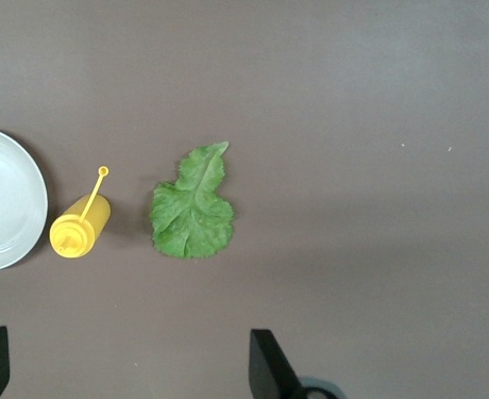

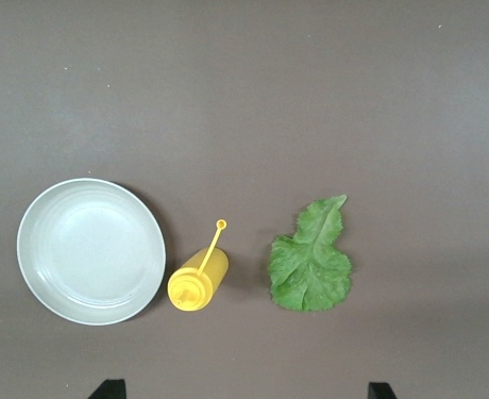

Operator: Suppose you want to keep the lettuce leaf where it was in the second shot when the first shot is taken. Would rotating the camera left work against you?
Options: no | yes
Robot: no
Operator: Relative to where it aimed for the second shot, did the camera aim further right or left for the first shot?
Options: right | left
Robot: right
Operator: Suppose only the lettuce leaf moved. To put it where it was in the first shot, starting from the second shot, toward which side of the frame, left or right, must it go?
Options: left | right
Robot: left
